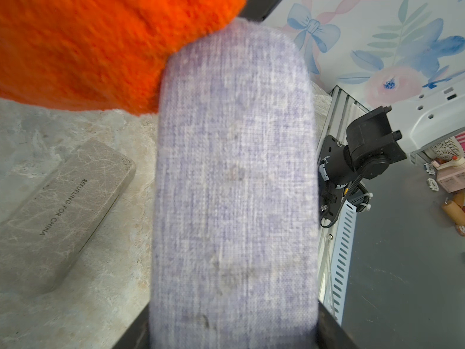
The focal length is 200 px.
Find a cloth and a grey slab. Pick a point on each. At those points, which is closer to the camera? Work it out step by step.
Cloth: at (233, 302), depth ≈ 6.2 cm
Grey slab: at (28, 256), depth ≈ 19.4 cm
Depths: 6.2 < 19.4
Closer to the camera: cloth
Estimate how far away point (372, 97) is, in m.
0.581
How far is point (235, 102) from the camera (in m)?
0.063
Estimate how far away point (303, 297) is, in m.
0.066
